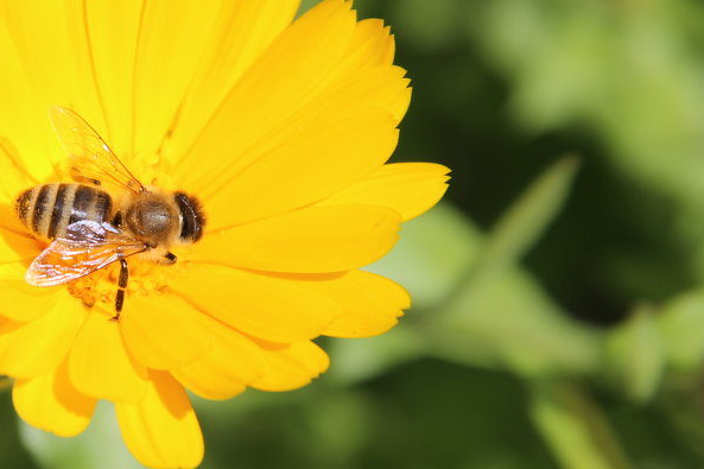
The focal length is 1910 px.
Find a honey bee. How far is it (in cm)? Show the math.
Location: (102, 215)
Endpoints: (27, 189), (190, 243)
Apparent size = sqrt((190 - 27)**2 + (243 - 189)**2) = 172 px
Real size ~ 1.4 cm
Distance = focal length * real size / apparent size = 1910 * 1.4 / 172 = 15.5 cm
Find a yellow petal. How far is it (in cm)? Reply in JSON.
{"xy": [118, 14], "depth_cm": 14.1}
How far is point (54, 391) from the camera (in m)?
0.128
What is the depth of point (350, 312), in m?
0.127
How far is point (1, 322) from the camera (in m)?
0.131
